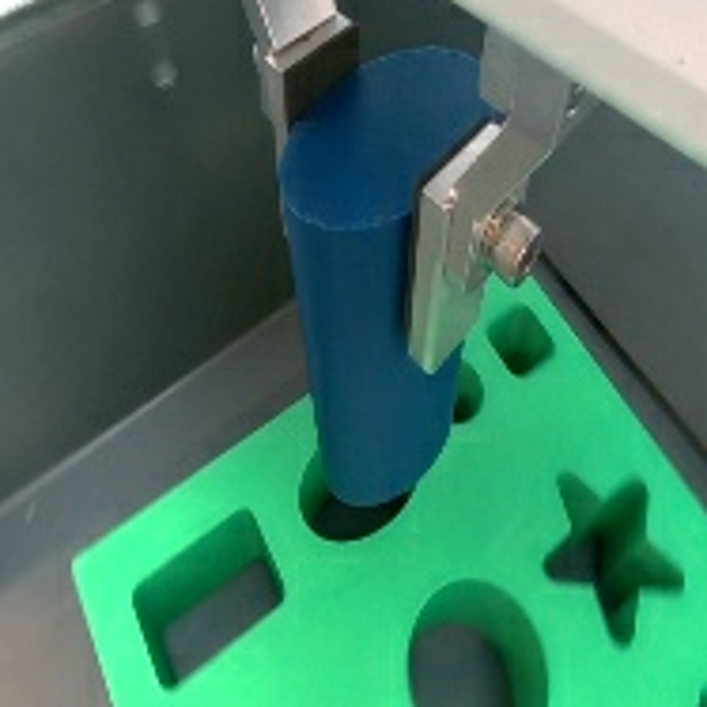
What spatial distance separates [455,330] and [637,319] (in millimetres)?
234

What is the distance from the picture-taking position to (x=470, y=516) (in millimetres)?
242

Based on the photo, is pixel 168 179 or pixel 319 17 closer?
pixel 319 17

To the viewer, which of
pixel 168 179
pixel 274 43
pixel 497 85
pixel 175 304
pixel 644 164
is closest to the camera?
pixel 497 85

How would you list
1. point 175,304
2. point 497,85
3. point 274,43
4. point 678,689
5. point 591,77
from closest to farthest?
point 591,77 → point 497,85 → point 274,43 → point 678,689 → point 175,304

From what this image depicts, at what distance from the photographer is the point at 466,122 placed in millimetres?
131

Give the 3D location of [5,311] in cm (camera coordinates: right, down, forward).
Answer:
(-15.0, -1.3, 25.2)

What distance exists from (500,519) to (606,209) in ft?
0.553

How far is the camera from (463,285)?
0.392 ft

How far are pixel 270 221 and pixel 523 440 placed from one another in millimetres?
154

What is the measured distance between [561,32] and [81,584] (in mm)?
223

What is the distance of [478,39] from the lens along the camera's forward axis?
340 millimetres

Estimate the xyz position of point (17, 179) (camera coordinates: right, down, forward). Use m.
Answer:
(-0.134, -0.052, 0.234)

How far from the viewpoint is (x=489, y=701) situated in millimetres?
256

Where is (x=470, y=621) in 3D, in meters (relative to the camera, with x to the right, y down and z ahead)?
(0.053, 0.091, 0.263)

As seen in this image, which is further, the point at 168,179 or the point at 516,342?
the point at 516,342

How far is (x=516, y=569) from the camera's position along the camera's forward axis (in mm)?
233

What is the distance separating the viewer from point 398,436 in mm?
167

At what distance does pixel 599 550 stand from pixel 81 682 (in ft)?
0.806

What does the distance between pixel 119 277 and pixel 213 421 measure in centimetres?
7.3

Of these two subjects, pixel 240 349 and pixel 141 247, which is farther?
pixel 240 349

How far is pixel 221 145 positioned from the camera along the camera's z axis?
279 mm

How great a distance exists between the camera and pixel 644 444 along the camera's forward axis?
258 millimetres
